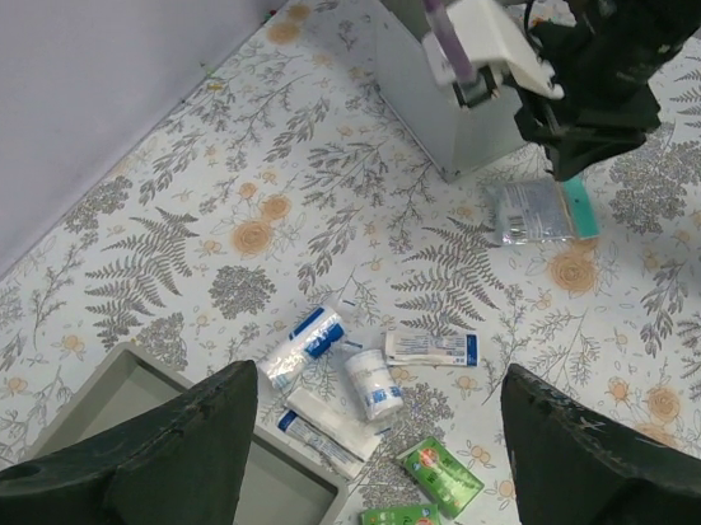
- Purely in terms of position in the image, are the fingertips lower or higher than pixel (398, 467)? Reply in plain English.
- The fingertips are higher in the image.
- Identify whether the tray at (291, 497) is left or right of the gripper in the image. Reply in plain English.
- My answer: left.
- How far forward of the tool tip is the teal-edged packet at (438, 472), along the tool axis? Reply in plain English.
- Estimated 9.4 cm.
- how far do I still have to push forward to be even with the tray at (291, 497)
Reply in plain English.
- Roughly 8.4 cm.
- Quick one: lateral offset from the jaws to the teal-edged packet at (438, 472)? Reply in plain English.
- Approximately 4.5 cm right.
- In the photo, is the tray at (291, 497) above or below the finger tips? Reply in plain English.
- In the photo, the tray at (291, 497) is below the finger tips.
